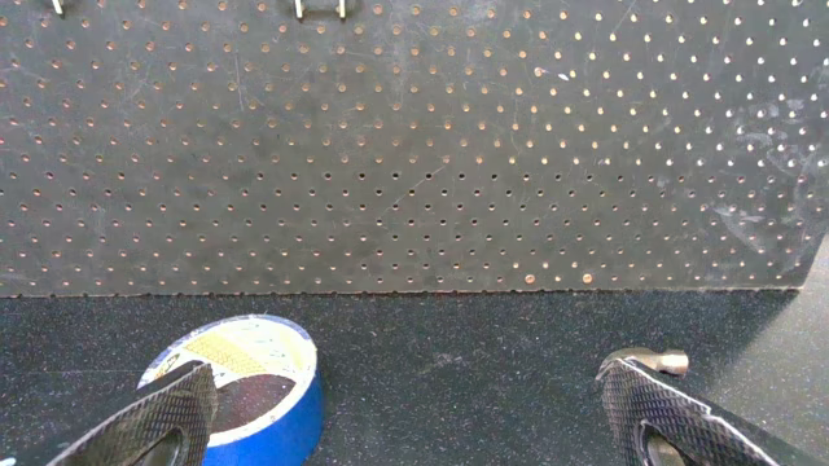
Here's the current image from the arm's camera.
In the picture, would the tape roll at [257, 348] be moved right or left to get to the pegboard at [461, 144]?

right

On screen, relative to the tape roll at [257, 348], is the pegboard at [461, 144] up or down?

up

